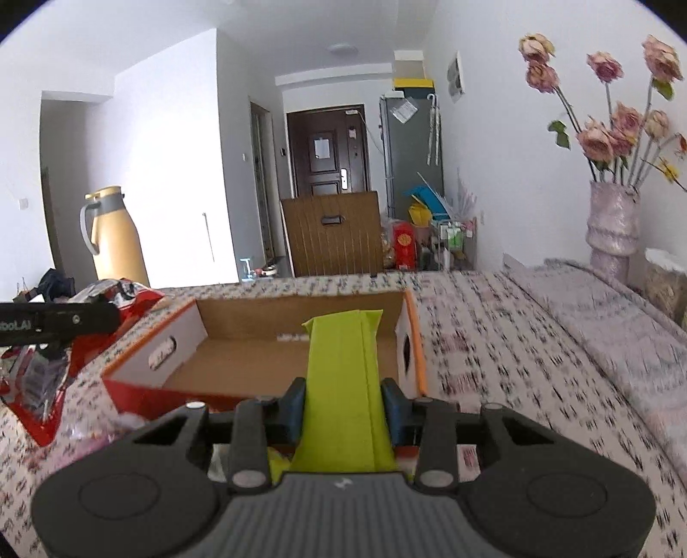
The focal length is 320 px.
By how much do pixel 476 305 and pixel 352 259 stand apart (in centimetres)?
80.1

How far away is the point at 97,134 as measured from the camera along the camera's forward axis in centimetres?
234.5

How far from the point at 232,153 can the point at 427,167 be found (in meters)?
1.871

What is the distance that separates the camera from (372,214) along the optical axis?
1.250m

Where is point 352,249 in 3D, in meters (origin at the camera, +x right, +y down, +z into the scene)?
(0.029, -0.245, 1.265)

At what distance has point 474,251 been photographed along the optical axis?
199.1 centimetres

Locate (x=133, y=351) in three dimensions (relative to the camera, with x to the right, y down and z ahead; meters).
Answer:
(-0.253, 0.049, 0.320)

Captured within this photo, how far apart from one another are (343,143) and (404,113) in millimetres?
1922

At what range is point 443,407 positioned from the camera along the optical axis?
89 millimetres

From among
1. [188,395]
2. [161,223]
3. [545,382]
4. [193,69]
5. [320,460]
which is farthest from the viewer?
[161,223]

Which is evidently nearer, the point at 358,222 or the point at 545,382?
the point at 545,382

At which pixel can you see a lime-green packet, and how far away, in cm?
(343, 377), 13.2 cm

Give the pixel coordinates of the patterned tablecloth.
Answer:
(493,356)

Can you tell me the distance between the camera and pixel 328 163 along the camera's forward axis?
14.567 ft

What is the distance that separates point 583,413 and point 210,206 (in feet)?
9.862

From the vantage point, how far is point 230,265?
2868 mm

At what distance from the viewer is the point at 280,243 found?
406.5 centimetres

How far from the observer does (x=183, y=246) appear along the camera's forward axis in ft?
9.223

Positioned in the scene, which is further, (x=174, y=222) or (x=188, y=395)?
(x=174, y=222)
